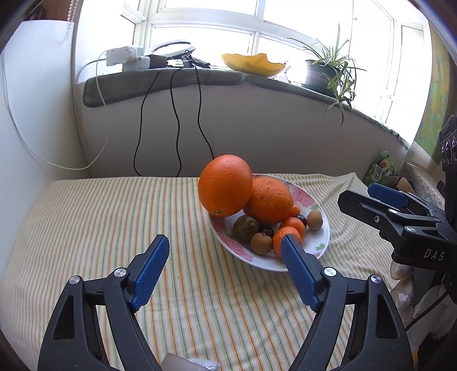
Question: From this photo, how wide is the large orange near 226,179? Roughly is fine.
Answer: 61mm, roughly.

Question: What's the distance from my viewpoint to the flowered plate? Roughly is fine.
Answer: 210mm or so.

